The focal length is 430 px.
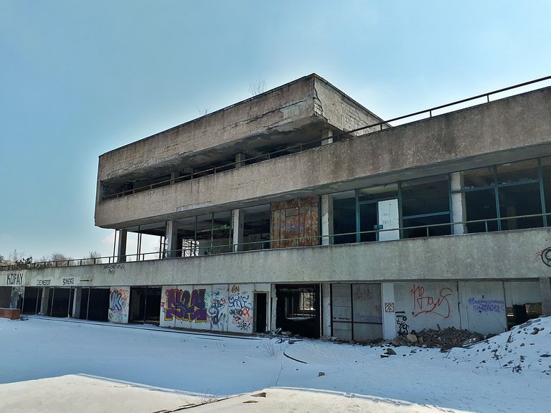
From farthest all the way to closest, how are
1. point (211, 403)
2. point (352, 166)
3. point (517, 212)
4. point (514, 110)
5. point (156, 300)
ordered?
point (156, 300), point (517, 212), point (352, 166), point (514, 110), point (211, 403)

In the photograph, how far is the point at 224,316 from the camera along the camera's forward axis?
918 inches

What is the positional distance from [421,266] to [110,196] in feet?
79.6

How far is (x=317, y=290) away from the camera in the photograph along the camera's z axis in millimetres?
20812

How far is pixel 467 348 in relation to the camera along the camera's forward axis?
13.7 m

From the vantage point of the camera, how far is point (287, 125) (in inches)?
835

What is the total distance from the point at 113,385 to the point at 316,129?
1489cm

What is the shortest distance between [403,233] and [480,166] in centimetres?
420

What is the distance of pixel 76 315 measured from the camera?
1351 inches

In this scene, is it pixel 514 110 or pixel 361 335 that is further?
pixel 361 335

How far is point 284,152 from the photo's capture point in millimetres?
24328

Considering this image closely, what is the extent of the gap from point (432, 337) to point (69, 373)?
40.3 ft

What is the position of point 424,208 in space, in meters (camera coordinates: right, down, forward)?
(7.99, 0.10, 23.23)

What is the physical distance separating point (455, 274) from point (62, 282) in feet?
101

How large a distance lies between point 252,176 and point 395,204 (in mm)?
7363

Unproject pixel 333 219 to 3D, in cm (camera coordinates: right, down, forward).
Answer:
(304, 65, 2253)

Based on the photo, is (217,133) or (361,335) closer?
(361,335)

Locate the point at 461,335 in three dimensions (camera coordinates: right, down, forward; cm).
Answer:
(668, 464, 1553)

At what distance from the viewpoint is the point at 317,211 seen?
2081 centimetres

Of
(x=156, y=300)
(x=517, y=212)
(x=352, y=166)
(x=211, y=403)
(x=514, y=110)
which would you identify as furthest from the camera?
(x=156, y=300)

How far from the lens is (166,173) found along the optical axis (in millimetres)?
30094

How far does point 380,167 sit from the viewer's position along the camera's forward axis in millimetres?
17406

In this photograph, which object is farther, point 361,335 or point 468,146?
point 361,335
